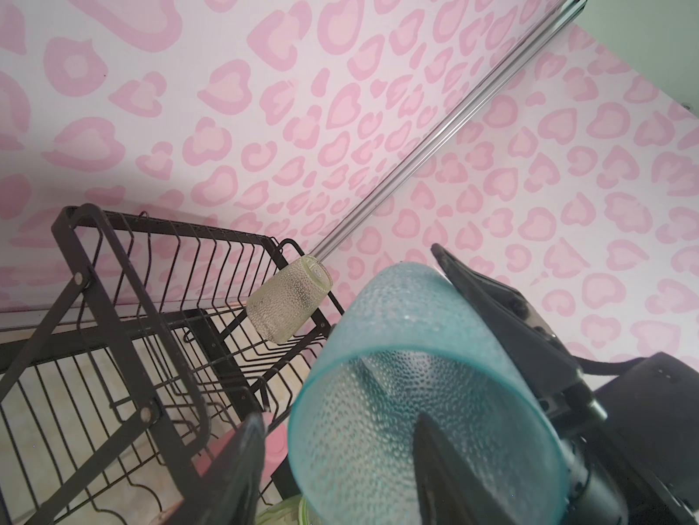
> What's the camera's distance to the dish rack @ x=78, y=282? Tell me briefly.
Depth: 18.3 cm.
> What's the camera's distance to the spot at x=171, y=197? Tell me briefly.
Depth: 38.8 cm.
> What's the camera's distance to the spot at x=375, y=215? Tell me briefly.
Depth: 78.8 cm.
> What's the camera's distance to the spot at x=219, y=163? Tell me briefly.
Depth: 39.9 cm.
